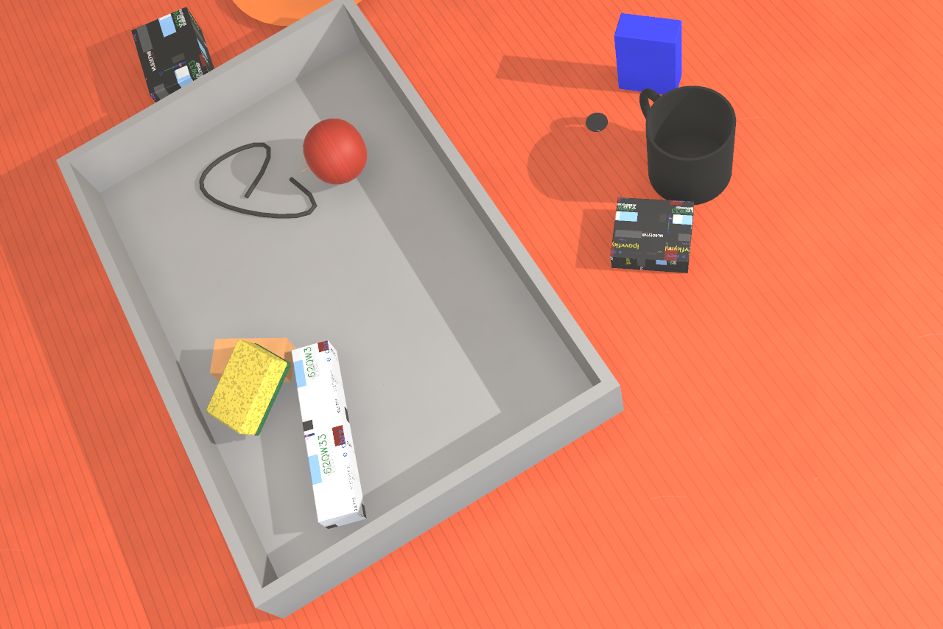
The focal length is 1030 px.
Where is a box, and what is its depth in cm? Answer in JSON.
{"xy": [652, 235], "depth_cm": 109.2}
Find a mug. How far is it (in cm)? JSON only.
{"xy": [689, 135], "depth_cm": 116.0}
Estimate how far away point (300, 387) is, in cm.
108.6
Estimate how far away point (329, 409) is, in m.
1.070
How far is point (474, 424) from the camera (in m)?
1.070
